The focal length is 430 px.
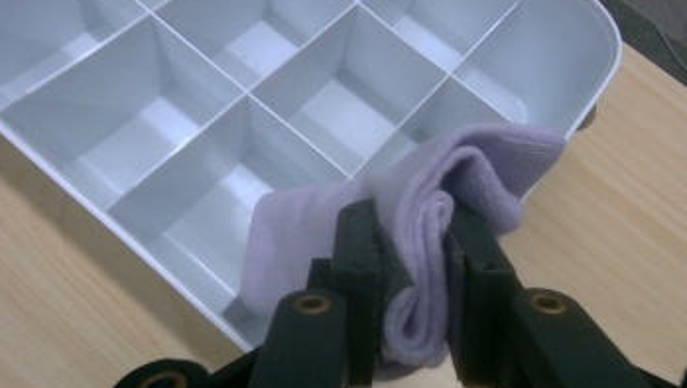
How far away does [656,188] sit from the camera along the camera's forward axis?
0.275 metres

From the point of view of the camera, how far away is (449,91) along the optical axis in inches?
8.77

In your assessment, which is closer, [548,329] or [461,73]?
[548,329]

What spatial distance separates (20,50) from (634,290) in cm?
37.3

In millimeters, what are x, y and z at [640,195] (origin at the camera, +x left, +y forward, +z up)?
(-196, 271, -1)

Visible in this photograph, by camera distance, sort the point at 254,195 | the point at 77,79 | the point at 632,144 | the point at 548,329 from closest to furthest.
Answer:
the point at 548,329, the point at 77,79, the point at 254,195, the point at 632,144

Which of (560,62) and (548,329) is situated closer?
(548,329)

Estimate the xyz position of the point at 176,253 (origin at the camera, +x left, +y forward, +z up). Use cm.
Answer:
(8.5, 22.1, -3.0)

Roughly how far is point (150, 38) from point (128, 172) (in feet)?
0.229

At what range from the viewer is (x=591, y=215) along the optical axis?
0.857 feet

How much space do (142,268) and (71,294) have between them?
33mm

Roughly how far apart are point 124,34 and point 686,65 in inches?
60.48

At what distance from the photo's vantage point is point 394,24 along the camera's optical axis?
288 mm

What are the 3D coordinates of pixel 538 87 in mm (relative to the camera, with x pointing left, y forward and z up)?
(-123, 265, 67)

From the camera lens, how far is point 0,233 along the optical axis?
21.7cm

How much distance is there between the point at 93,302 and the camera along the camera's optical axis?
0.692 ft

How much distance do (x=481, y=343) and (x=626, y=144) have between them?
277 mm

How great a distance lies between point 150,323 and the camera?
211 millimetres

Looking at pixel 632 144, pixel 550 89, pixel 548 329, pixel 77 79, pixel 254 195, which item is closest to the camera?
pixel 548 329

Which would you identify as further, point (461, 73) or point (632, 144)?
point (632, 144)

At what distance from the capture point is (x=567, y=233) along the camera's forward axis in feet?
0.838

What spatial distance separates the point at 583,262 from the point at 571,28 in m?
0.135

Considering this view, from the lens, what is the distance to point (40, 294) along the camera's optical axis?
20.9 centimetres
